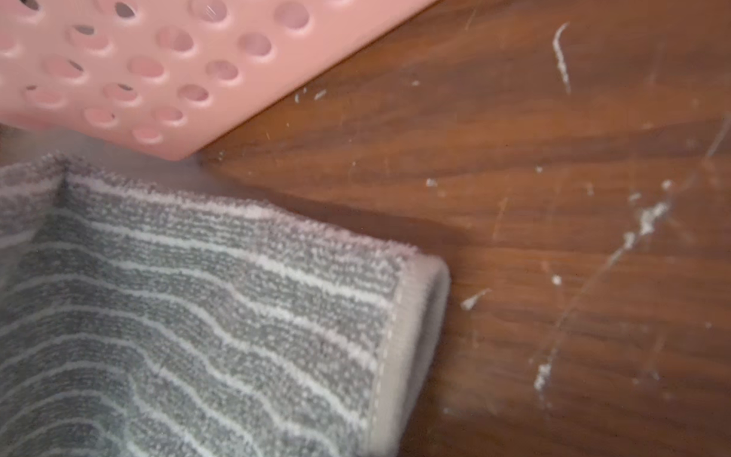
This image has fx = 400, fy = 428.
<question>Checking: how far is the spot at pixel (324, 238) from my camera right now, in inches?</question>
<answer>Approximately 4.1 inches.</answer>
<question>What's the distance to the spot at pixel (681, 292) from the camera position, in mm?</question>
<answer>Approximately 76 millimeters.</answer>
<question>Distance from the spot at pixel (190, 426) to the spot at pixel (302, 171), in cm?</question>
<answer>Approximately 8.6 centimeters.</answer>
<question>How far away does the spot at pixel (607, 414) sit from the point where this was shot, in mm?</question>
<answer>Approximately 78 millimeters.</answer>
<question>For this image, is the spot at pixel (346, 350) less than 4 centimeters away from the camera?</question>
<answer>No.</answer>
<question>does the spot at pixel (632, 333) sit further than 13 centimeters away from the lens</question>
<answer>No.</answer>
